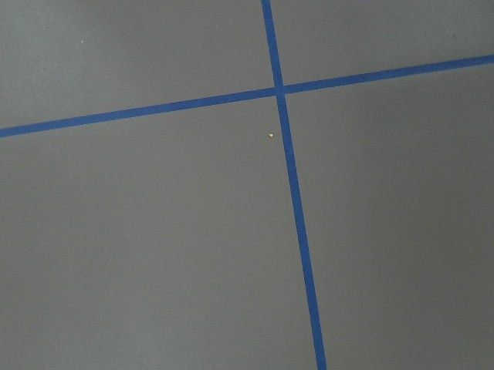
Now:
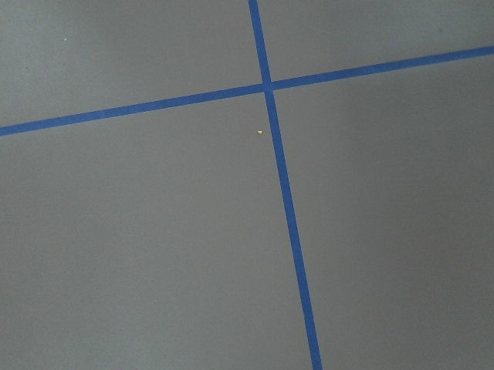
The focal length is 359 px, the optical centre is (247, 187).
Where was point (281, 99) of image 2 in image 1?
[292, 103]
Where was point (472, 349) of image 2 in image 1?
[478, 356]
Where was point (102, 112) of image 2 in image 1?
[116, 113]
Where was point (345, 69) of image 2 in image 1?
[357, 74]
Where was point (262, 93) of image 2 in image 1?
[274, 97]
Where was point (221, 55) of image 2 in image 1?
[234, 58]
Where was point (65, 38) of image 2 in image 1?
[82, 40]
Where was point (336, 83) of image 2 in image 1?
[347, 88]
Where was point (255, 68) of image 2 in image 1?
[267, 72]
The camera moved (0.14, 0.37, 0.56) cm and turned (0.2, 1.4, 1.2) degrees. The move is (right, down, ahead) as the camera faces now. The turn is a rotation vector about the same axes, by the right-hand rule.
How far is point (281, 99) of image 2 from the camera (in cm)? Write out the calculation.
Same point in image 1: (292, 103)
Lens distortion: small
Corrected for the turn = (292, 103) rotated by (-0.2, -1.4, -1.2) degrees = (281, 104)
Parallax in y = 104 − 99 = 5 px, too small to triangulate
Depth by eye ≈ 40.1 cm
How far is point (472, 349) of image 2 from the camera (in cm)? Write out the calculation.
Same point in image 1: (478, 356)
Lens distortion: small
Corrected for the turn = (478, 356) rotated by (-0.2, -1.4, -1.2) degrees = (470, 350)
Parallax in x = 470 − 472 = -2 px, too small to triangulate
Depth by eye ≈ 38.0 cm
